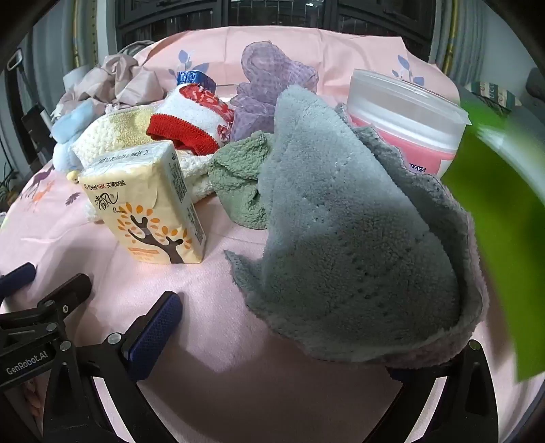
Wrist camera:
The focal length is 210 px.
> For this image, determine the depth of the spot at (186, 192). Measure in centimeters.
approximately 10 centimeters
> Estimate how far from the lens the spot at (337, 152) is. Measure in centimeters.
approximately 7 centimeters
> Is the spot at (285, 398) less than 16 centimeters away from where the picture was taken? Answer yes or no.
yes
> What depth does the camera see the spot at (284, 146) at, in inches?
approximately 4 inches
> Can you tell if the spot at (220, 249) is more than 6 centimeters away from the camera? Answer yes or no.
yes
